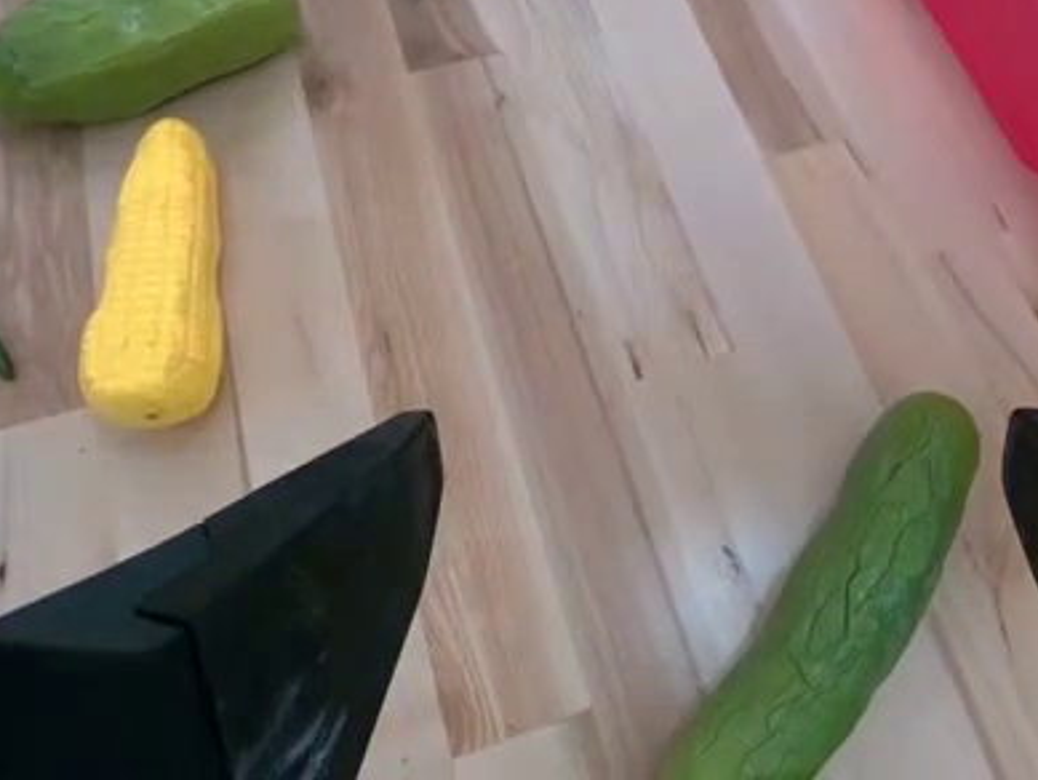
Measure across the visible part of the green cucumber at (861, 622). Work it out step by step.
Actual size: about 3.9 cm
Edge pixels: (786, 575), (906, 651)
Apparent size = sqrt((906 - 786)^2 + (651 - 575)^2) = 142 px
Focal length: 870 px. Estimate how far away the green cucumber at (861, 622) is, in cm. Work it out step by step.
Depth = focal length * actual size / apparent size = 870 * 3.9 / 142 = 23.9 cm
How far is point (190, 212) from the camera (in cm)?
29.6
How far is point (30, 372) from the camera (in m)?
0.298
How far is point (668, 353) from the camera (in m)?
0.320
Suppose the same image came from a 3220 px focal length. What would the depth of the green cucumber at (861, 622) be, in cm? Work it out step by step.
Depth = focal length * actual size / apparent size = 3220 * 3.9 / 142 = 88.4 cm
